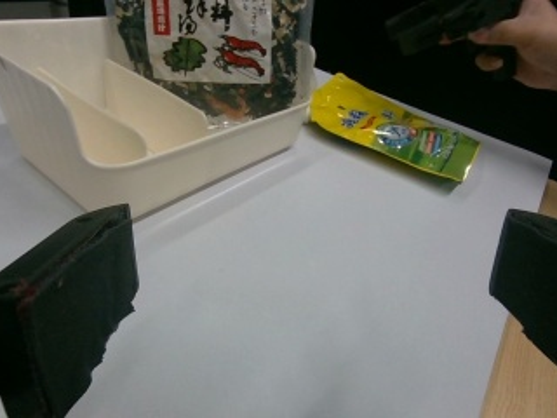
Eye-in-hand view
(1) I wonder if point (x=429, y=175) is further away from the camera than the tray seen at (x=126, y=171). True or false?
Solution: True.
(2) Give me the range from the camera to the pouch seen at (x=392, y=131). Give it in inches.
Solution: About 15.6 in.
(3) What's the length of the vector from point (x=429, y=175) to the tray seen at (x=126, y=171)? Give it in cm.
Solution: About 29.5 cm.
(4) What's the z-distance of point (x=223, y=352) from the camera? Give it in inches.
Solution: About 7.5 in.
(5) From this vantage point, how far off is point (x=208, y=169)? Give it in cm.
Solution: About 28.3 cm.
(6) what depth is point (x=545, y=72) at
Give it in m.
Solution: About 0.356 m.
